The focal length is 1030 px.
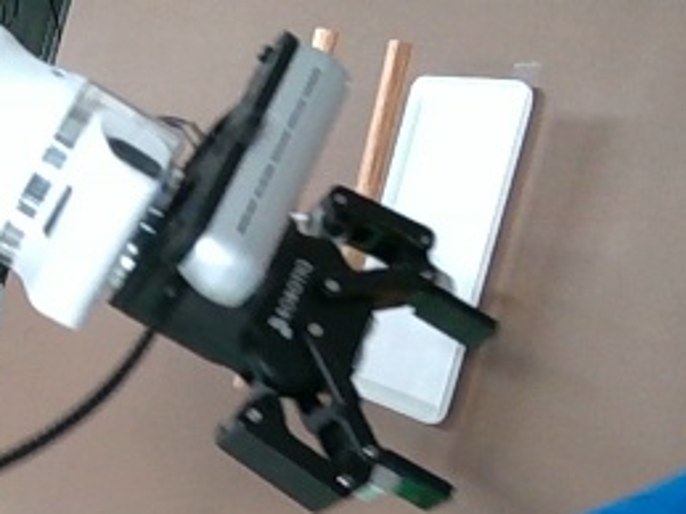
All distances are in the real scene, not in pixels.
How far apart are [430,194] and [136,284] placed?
36.1 cm

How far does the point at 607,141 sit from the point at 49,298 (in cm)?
39.1

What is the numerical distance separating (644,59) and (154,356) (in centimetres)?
52.0

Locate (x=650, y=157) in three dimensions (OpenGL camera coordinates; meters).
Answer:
(0.180, 0.057, -0.648)

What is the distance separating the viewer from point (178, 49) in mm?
1027

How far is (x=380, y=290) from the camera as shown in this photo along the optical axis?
0.515 m

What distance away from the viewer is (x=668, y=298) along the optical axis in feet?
2.040

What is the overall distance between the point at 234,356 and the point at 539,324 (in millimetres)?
279

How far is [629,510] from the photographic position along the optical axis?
0.249 m

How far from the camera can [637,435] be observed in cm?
61.7

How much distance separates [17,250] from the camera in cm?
40.7

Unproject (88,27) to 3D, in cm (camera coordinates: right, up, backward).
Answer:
(-29.3, 26.2, -117.3)

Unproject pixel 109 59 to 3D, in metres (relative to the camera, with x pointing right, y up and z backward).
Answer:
(-0.258, 0.217, -1.126)

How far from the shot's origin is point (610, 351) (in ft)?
2.101

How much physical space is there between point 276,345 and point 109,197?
0.346 ft

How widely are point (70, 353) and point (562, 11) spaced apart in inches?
25.00

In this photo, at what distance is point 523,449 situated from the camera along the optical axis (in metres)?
0.668

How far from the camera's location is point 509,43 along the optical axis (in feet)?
2.422
